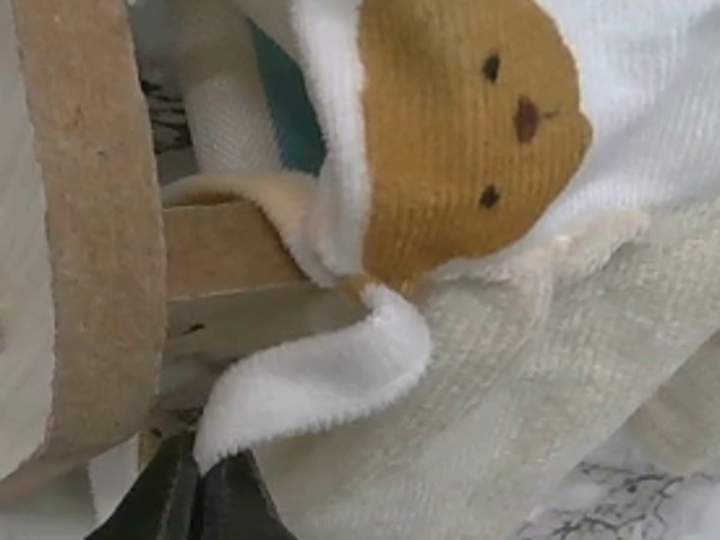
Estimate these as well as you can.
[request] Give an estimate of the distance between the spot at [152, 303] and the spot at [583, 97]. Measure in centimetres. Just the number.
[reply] 5.9
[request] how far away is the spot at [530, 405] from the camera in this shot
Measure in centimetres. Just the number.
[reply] 18.7
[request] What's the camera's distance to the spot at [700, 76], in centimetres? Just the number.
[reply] 14.1
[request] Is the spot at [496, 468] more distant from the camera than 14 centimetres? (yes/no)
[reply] Yes
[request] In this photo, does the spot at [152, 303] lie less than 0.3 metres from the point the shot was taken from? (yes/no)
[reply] Yes
